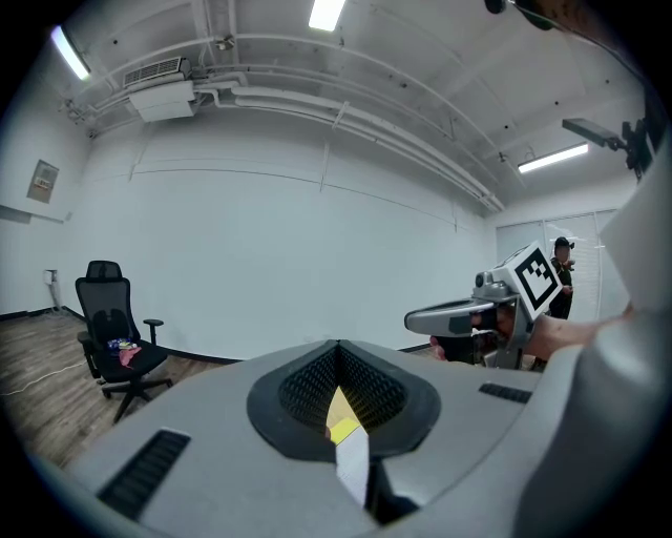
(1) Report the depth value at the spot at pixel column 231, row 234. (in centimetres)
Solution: about 145.9 centimetres
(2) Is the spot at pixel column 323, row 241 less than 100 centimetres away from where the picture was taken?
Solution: no
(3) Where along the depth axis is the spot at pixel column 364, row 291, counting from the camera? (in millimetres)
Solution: about 1919 millimetres
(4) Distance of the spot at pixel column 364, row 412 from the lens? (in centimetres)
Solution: about 6.9 centimetres
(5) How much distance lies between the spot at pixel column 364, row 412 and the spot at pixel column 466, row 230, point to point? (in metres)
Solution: about 3.864 metres
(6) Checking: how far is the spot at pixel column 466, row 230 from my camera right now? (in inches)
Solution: about 106.8 inches
